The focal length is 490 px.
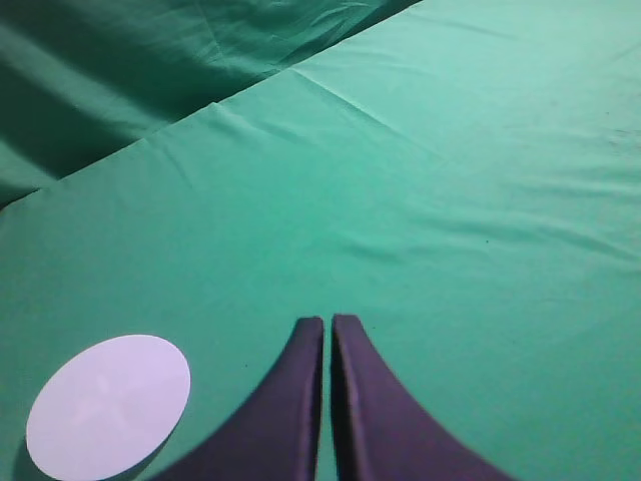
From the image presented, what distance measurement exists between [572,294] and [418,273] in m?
0.109

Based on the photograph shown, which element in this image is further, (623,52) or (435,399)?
(623,52)

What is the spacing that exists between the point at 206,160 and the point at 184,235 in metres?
0.134

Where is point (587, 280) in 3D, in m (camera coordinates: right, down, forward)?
(0.188, 0.040, 0.350)

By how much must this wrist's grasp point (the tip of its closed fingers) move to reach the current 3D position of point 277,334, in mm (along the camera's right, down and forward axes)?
(-35, 54, 263)

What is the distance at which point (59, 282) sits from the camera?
0.498 m

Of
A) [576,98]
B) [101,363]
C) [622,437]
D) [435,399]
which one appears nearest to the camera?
[622,437]

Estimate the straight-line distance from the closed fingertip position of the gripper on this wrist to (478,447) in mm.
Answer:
214

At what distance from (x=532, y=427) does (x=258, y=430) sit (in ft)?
0.881

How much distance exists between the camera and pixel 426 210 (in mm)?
443

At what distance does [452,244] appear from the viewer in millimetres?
407

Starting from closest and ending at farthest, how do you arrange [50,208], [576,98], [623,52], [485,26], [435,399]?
[435,399] < [576,98] < [623,52] < [50,208] < [485,26]

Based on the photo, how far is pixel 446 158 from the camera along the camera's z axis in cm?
49.1

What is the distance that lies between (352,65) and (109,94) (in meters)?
0.332

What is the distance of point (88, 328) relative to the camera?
440mm

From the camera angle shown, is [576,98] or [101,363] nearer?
[101,363]

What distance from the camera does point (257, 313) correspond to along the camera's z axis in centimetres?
40.5

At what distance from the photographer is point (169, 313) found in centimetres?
42.9

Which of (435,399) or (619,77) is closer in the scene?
(435,399)

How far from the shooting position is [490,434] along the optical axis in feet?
0.956

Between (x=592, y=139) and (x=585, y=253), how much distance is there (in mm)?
144

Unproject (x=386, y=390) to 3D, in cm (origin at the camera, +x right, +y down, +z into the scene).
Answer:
(1.1, 2.8, 8.4)

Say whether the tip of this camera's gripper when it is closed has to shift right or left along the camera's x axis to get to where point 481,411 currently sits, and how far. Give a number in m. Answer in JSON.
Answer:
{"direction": "right", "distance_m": 0.095}

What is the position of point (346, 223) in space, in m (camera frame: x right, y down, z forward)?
(0.024, 0.000, 0.456)

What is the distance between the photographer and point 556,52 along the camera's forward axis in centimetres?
58.5

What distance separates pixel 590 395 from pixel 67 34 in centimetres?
65.0

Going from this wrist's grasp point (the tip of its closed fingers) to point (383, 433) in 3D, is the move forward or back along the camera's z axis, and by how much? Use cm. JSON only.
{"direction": "back", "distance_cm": 4.9}
